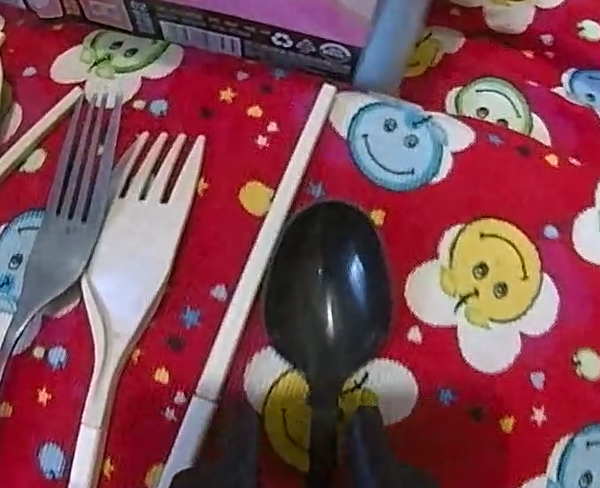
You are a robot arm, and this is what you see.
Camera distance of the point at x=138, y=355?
0.13 meters
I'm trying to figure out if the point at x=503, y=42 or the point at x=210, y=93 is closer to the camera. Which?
The point at x=210, y=93
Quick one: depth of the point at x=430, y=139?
0.14 meters
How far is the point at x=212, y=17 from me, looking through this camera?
0.14 meters
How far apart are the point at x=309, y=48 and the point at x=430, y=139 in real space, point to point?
0.04 meters
